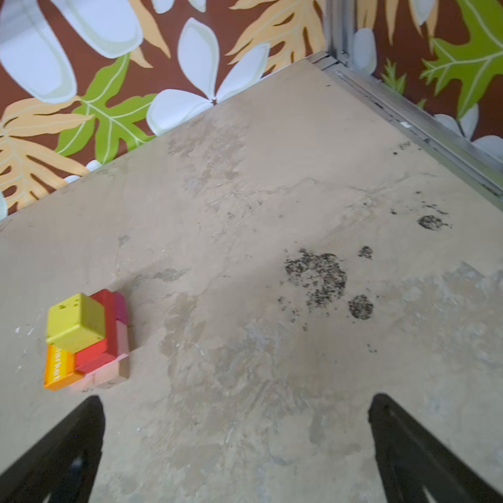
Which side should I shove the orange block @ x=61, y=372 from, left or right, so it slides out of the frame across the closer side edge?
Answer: right
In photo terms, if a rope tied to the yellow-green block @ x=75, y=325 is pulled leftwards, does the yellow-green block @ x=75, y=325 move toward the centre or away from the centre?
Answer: away from the centre
